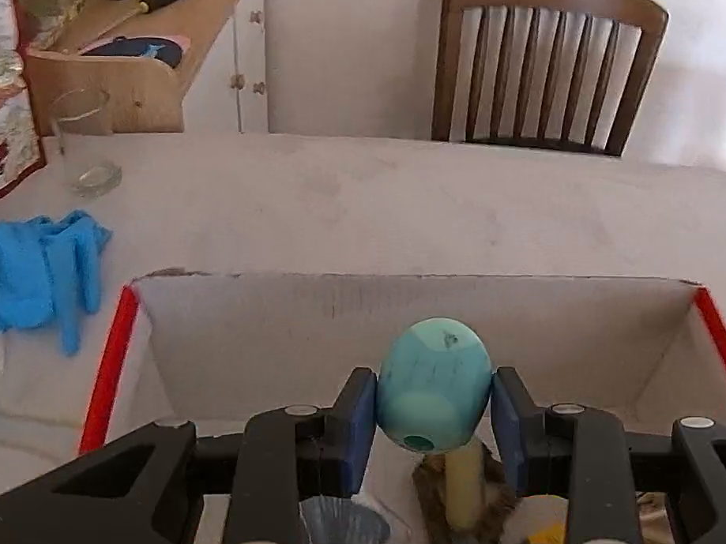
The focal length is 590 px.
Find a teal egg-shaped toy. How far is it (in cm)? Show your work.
Location: (437, 372)
Edge pixels: (420, 451), (447, 318)
Span in pixels = sqrt((447 - 420)^2 + (451 - 318)^2) = 136 px
Actual span ≈ 3.4 cm
Depth = focal length * actual span / span in pixels = 590 * 3.4 / 136 = 14.8 cm
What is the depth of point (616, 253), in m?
0.46
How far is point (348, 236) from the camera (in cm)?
43.6
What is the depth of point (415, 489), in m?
0.28
